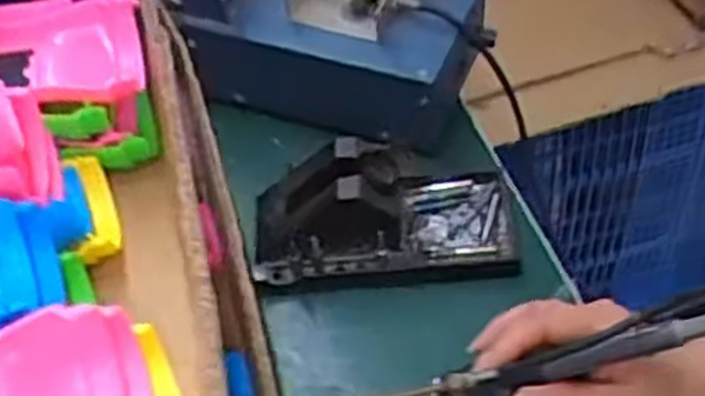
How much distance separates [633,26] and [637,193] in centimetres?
26.3

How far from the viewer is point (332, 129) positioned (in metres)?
0.622

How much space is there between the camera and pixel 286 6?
0.586 metres

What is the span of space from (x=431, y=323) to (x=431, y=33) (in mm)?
182

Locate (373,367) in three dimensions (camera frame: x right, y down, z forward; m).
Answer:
(0.012, 0.096, 0.514)

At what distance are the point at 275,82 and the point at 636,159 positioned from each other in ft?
1.899

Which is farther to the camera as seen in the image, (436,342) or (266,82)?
(266,82)

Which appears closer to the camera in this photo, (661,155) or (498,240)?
(498,240)

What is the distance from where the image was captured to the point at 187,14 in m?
0.599

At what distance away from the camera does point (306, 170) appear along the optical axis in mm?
542

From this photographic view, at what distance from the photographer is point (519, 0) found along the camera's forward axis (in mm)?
915

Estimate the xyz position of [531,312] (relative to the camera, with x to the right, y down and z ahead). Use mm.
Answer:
(87, 56, 443)

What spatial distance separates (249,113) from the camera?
643mm

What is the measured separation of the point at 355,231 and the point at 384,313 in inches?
2.05

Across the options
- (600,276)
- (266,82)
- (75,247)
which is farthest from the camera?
(600,276)

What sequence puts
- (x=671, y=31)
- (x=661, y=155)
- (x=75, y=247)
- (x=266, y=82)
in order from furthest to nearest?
1. (x=661, y=155)
2. (x=671, y=31)
3. (x=266, y=82)
4. (x=75, y=247)

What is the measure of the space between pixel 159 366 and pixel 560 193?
79.2 cm

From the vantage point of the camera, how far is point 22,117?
37.3cm

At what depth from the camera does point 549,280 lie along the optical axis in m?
0.530

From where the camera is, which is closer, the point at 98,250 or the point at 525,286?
the point at 98,250

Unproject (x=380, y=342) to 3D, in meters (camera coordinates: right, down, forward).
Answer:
(0.016, 0.083, 0.523)

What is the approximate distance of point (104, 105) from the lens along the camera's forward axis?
0.395 metres

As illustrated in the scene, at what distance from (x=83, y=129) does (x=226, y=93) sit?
9.63 inches
